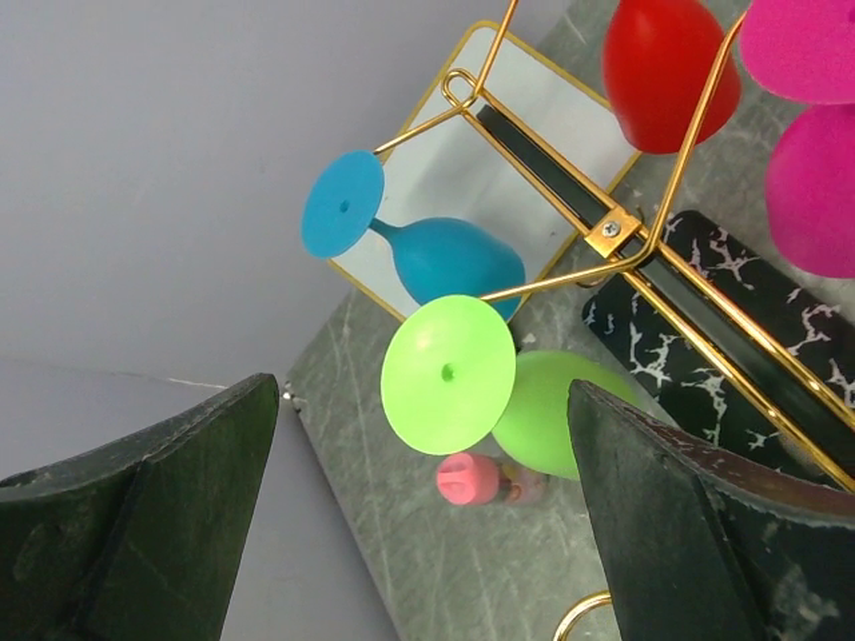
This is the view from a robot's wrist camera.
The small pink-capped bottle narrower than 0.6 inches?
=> no
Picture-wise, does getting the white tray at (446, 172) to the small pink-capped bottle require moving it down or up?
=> down
